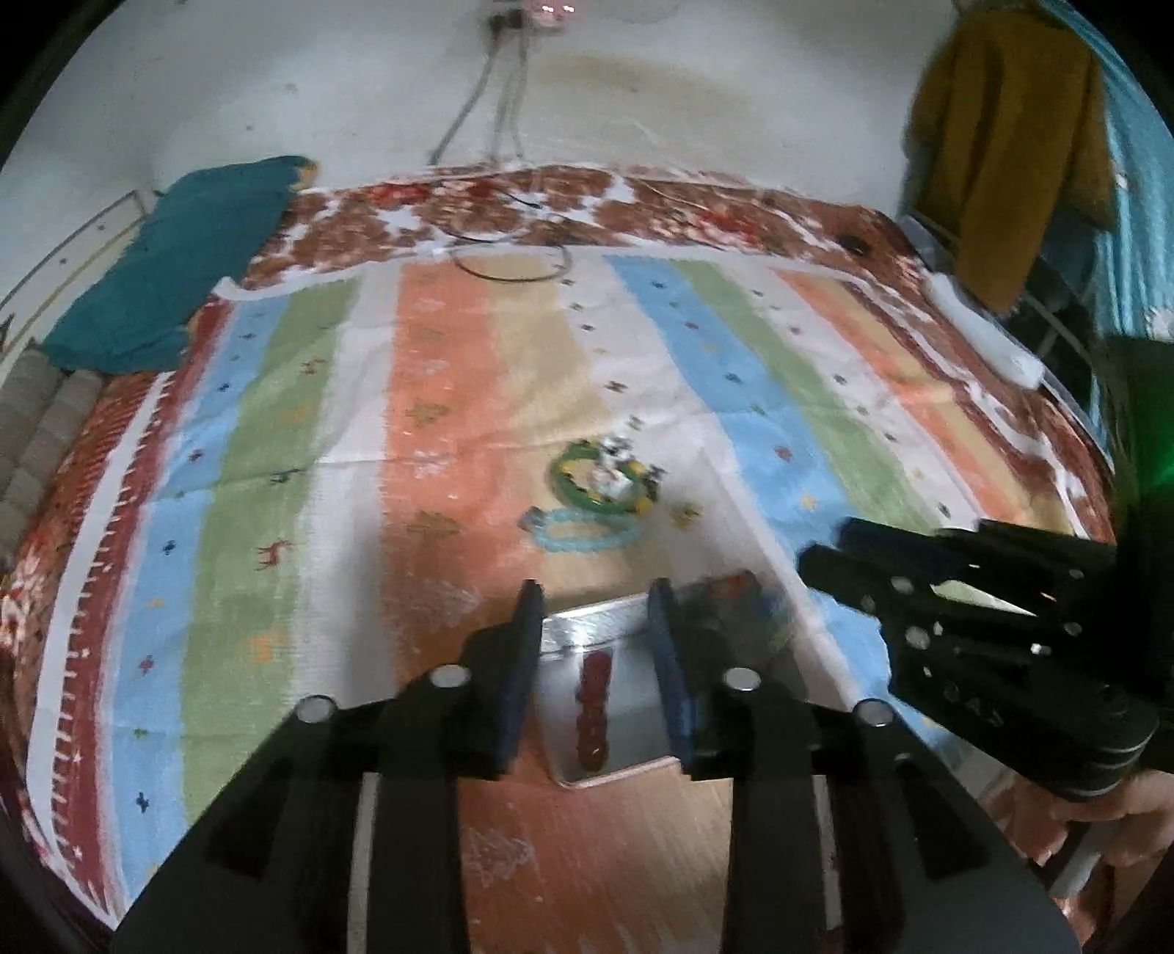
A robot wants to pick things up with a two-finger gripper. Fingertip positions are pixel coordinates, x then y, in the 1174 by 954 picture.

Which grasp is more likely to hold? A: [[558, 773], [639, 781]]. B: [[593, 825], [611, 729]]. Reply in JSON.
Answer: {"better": "B", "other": "too_narrow"}

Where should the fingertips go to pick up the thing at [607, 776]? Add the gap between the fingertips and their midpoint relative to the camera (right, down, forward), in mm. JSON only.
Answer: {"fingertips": [[599, 806], [605, 748]], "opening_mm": 34, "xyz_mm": [4, 155, 203]}

